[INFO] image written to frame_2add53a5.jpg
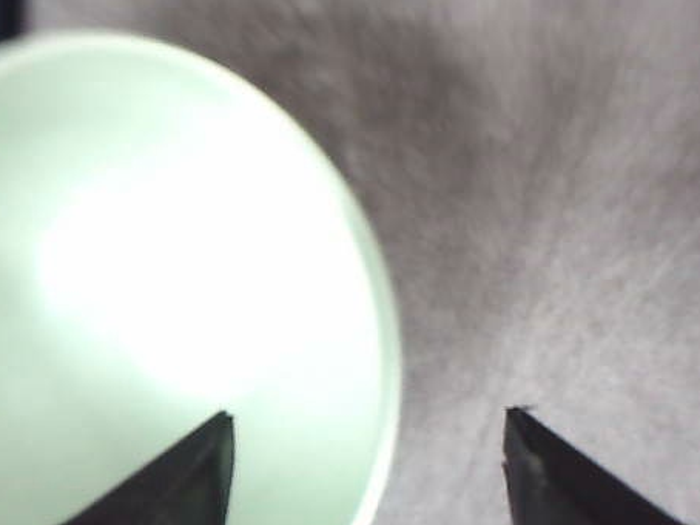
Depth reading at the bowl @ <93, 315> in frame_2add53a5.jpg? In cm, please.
20.9
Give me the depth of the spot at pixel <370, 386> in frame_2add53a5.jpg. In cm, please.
16.9
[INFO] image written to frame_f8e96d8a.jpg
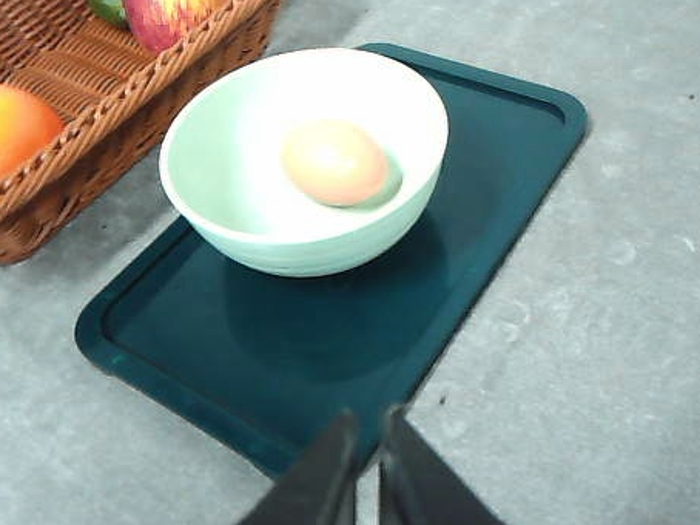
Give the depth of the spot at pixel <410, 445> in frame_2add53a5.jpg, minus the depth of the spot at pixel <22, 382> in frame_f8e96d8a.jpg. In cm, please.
-14.6
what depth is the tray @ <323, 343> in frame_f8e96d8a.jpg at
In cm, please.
32.1
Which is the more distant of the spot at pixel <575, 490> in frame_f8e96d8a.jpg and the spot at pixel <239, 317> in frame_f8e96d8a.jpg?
spot at pixel <239, 317> in frame_f8e96d8a.jpg
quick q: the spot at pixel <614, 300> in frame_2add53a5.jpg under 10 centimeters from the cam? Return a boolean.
False
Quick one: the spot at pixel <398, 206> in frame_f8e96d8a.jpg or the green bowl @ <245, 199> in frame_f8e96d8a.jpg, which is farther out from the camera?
green bowl @ <245, 199> in frame_f8e96d8a.jpg
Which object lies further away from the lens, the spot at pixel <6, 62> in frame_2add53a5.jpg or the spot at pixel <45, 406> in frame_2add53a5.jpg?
spot at pixel <45, 406> in frame_2add53a5.jpg
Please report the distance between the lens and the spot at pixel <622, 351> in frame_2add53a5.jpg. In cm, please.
17.0
